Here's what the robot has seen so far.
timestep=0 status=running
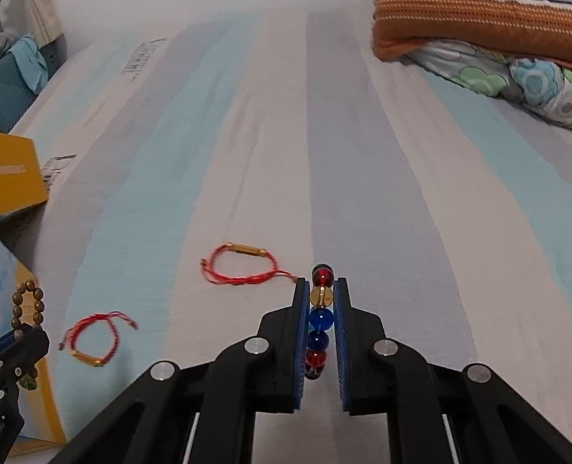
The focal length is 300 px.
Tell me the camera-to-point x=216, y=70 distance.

65.5 centimeters

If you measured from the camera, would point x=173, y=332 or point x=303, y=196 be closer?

point x=173, y=332

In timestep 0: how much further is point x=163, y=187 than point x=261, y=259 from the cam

8.8 centimeters

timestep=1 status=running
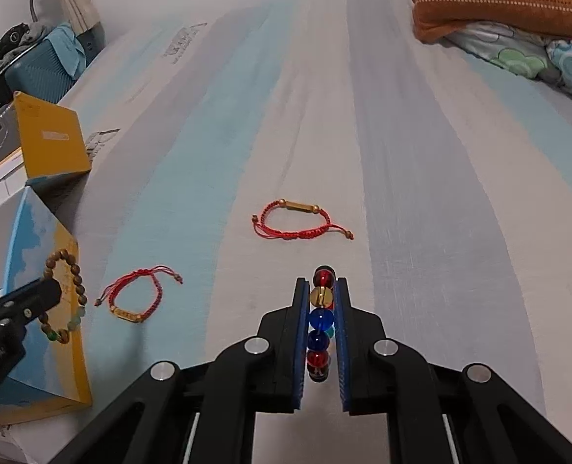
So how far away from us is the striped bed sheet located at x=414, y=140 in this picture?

37.9 centimeters

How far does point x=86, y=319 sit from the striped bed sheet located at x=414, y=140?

48.1 centimeters

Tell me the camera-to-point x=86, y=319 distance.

28.4 centimeters

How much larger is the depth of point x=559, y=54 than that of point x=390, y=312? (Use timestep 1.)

11.9 centimeters

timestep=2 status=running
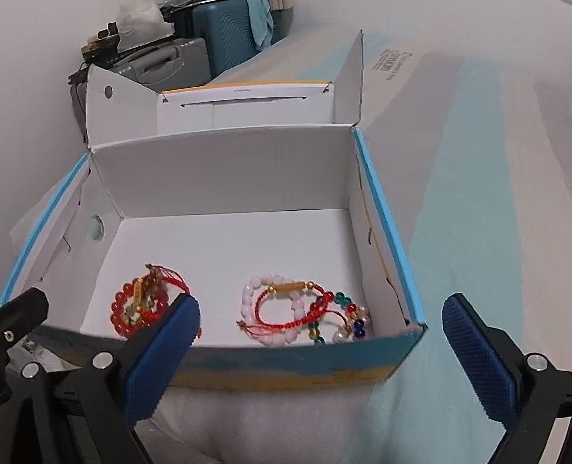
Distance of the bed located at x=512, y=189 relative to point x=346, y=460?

47.1 centimeters

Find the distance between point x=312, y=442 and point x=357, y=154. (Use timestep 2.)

27.5 centimeters

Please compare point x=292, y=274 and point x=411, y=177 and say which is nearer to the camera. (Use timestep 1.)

point x=292, y=274

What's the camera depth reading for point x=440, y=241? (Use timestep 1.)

27.7 centimeters

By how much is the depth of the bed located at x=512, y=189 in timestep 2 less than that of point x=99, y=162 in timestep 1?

8.3 centimeters

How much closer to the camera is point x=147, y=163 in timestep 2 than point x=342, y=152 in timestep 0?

9.8 centimeters

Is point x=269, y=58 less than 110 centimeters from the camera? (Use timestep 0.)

yes

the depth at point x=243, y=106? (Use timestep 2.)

51.9 centimeters

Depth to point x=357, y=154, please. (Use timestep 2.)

29.2 centimeters

